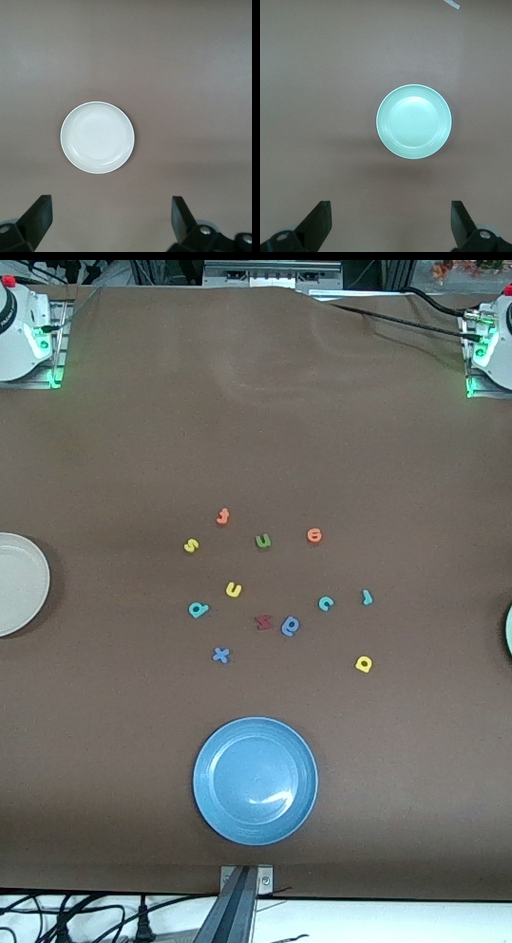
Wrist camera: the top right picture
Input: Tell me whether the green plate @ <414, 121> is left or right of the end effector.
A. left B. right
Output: B
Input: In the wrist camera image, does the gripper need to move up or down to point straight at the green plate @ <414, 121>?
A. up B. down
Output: A
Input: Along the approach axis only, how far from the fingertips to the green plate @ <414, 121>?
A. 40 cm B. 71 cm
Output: A
